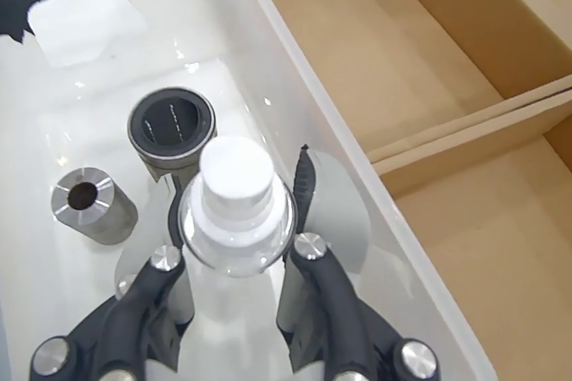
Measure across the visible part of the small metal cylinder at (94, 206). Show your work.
Actual size ≈ 3.9 cm
Opposite edges: (80, 233), (110, 178)
Size in pixels = sqrt((110 - 80)^2 + (233 - 178)^2) = 63 px
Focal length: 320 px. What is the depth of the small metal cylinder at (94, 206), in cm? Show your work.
Distance from the camera = focal length * actual size / size in pixels = 320 * 3.9 / 63 = 19.8 cm
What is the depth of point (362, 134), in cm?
26.3
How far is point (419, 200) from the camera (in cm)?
24.0
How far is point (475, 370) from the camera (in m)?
0.113
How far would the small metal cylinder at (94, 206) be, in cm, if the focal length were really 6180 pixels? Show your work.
Distance from the camera = focal length * actual size / size in pixels = 6180 * 3.9 / 63 = 382.6 cm
